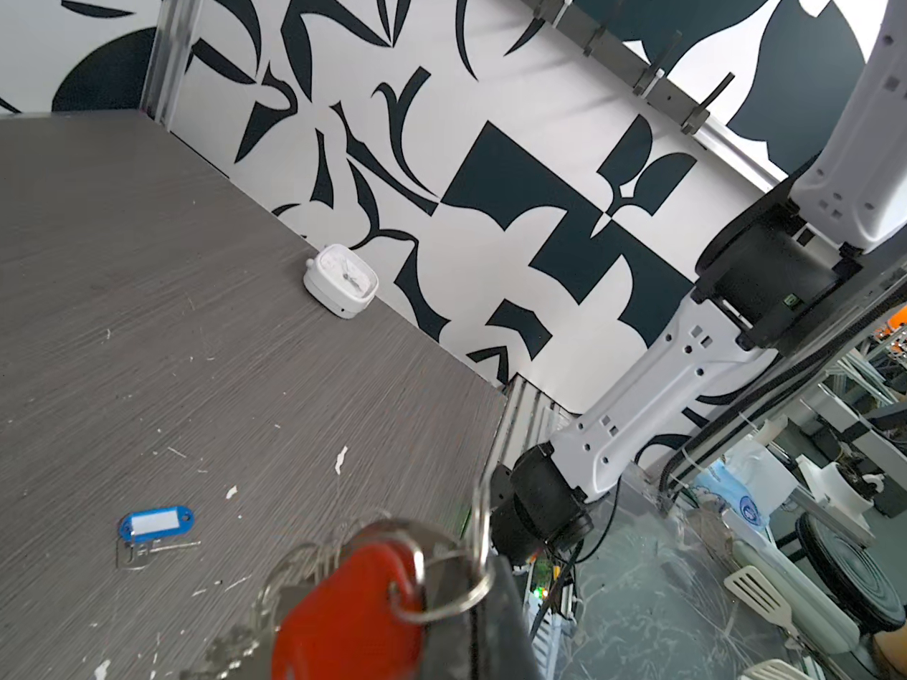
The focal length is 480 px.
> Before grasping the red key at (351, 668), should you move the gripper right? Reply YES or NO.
NO.
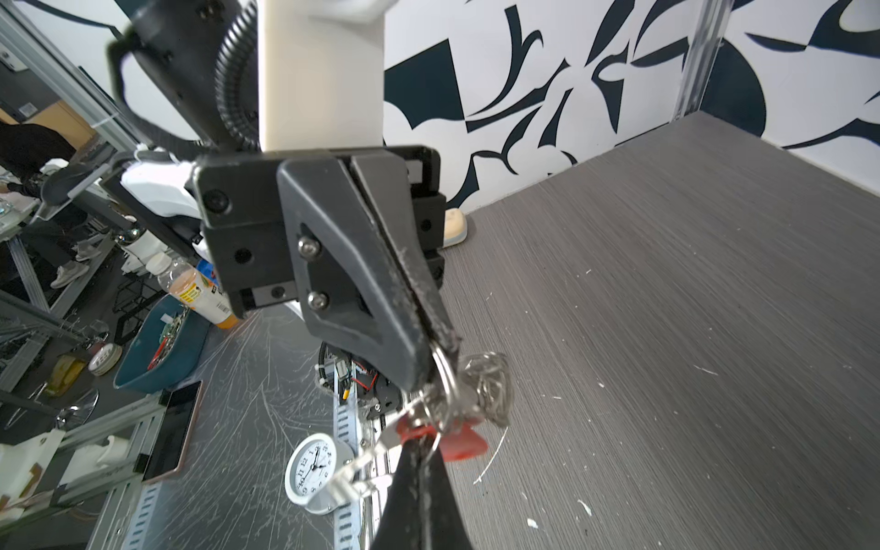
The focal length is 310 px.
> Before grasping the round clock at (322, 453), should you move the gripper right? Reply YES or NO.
NO.
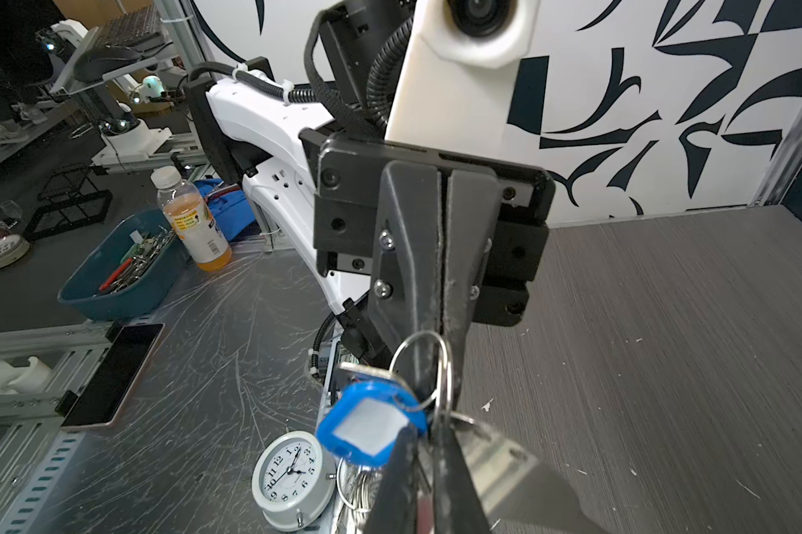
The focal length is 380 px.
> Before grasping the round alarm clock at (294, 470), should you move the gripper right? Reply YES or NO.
NO.
